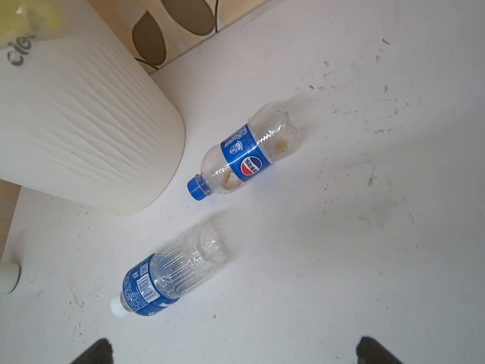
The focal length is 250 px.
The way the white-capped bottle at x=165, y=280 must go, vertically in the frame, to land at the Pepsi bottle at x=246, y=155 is up.
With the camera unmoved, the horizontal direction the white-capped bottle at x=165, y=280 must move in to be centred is right.
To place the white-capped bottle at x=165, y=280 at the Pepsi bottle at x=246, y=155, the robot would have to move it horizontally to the right in the image.
